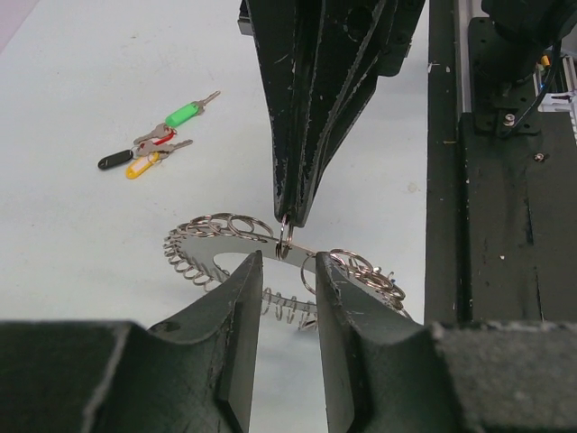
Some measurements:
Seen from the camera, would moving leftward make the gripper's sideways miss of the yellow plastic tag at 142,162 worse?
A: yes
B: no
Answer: B: no
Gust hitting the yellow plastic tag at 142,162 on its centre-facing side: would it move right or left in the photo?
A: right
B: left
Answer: B: left
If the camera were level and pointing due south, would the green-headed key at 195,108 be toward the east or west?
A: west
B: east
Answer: B: east
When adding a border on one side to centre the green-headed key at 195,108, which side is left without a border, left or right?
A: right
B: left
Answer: A: right
